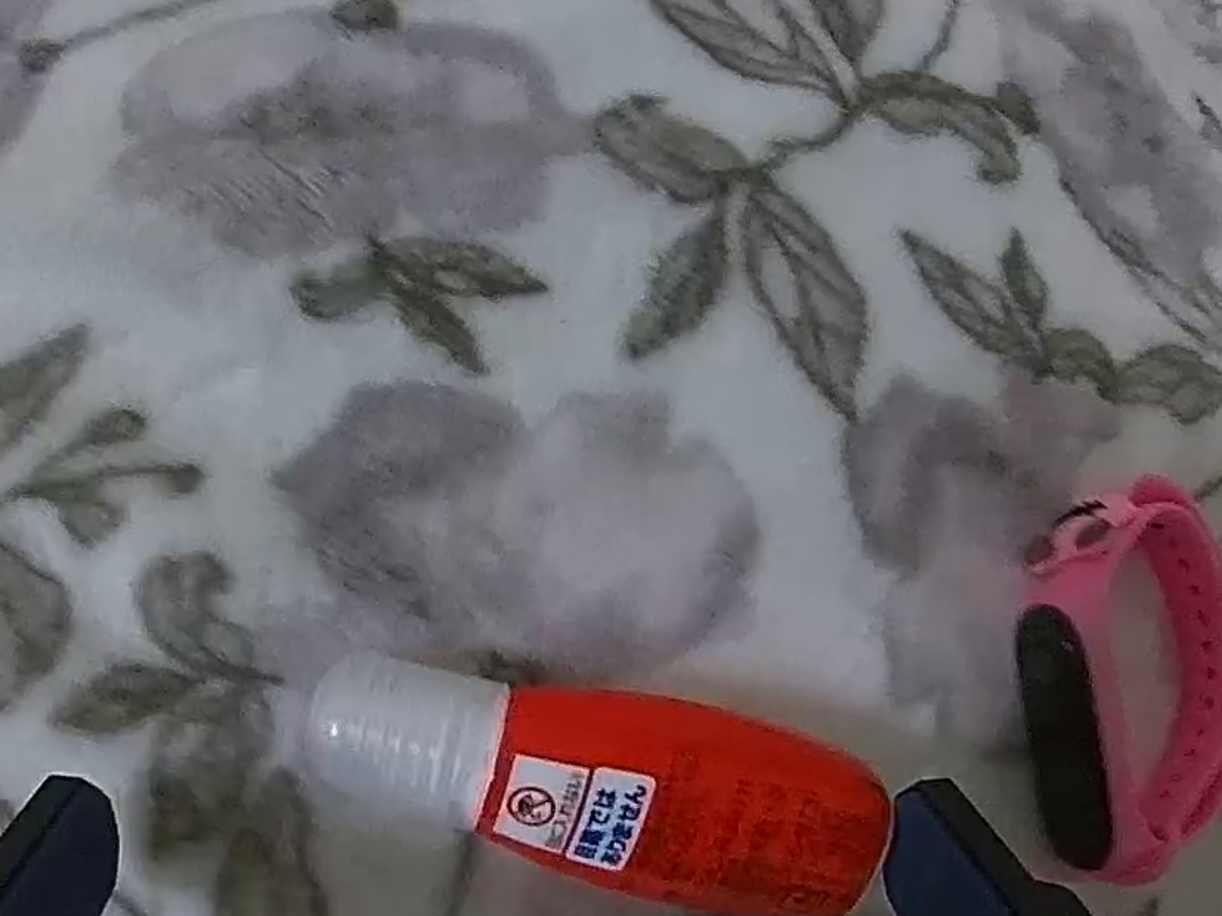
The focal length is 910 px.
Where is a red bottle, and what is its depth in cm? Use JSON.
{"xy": [602, 791], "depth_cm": 10.4}
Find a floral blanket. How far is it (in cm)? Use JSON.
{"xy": [350, 133], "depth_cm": 13.5}
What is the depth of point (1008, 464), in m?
0.135
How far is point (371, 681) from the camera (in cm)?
11.2
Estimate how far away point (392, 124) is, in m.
0.136
